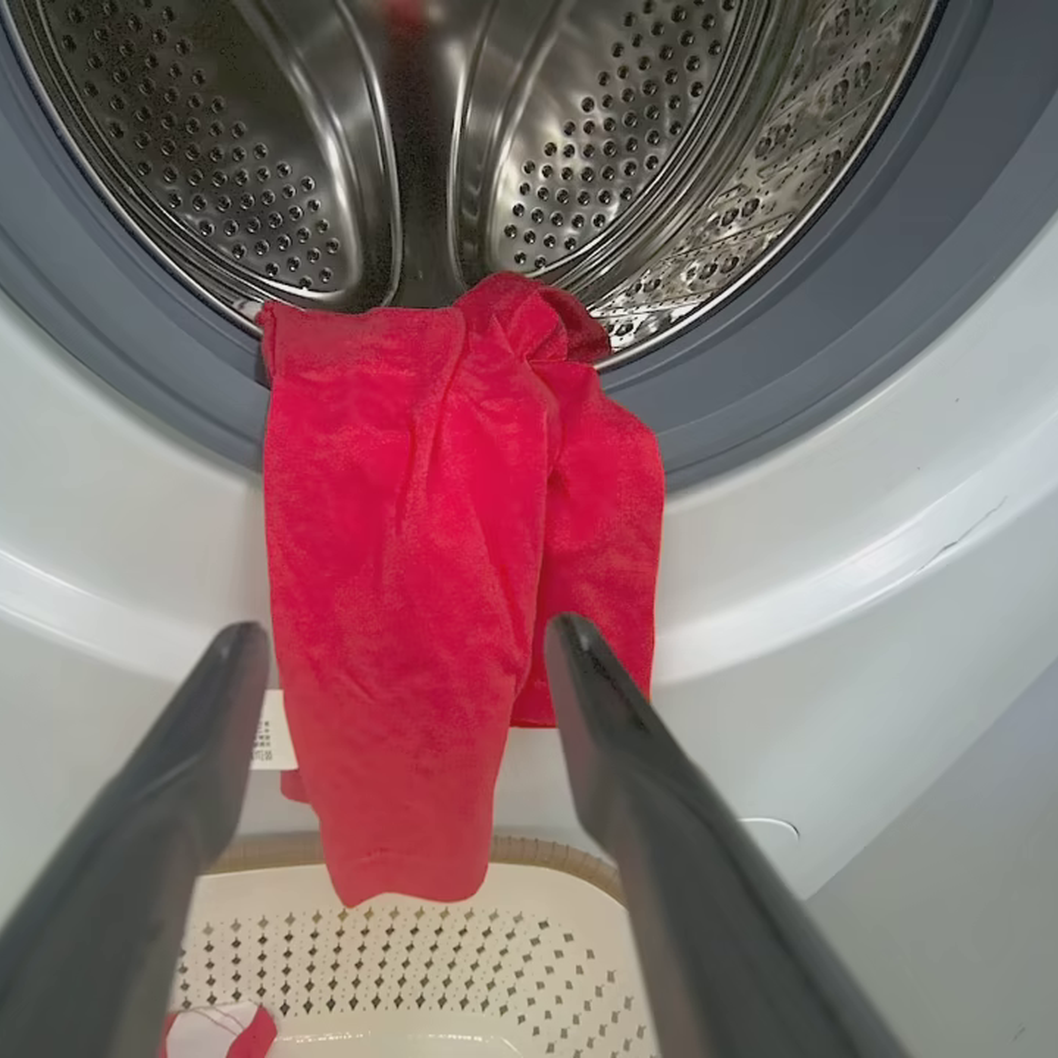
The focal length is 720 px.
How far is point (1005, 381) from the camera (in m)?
0.235
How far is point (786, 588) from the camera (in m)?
0.273
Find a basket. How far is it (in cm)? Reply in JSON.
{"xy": [491, 974], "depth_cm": 35.1}
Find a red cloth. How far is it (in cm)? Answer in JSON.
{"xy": [465, 472], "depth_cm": 19.8}
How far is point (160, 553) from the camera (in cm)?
22.9
